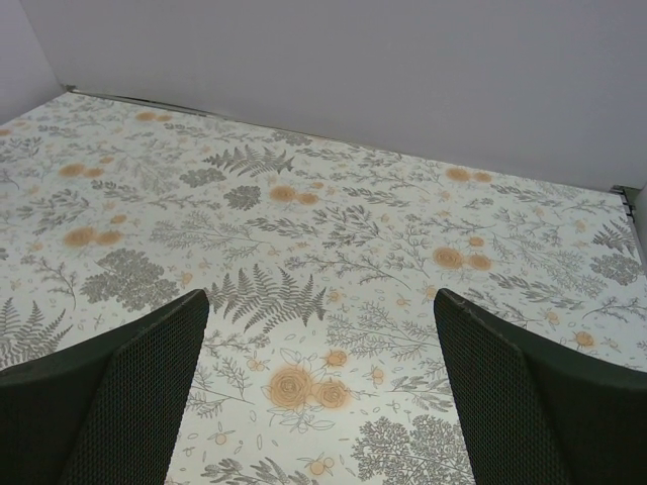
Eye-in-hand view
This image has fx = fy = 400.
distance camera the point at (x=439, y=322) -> 146 mm
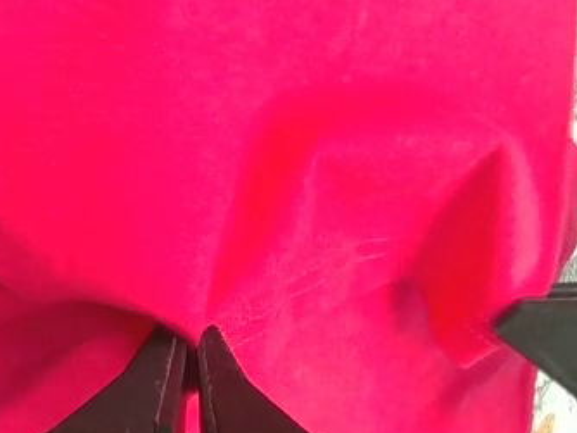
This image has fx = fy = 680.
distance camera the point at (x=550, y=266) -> 200 mm
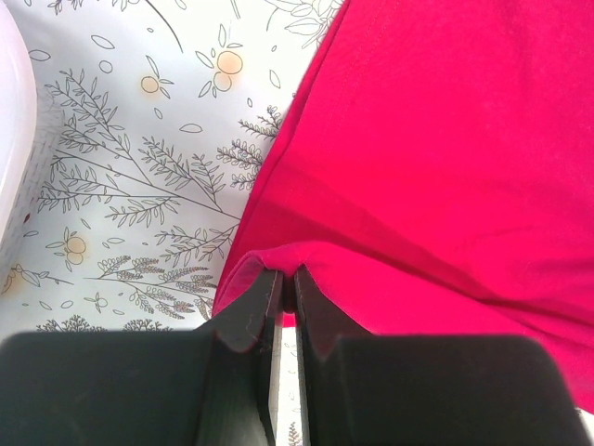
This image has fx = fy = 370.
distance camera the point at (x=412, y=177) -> 204 mm
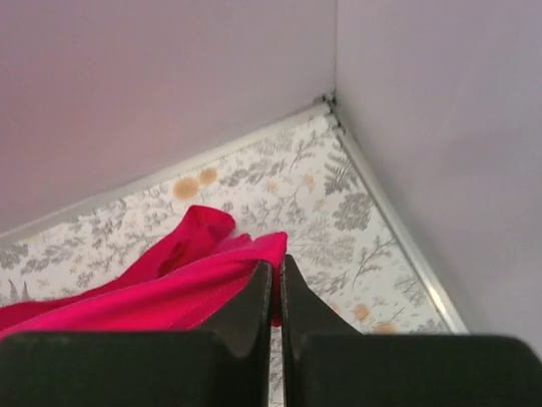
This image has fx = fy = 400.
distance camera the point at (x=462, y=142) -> 374 mm
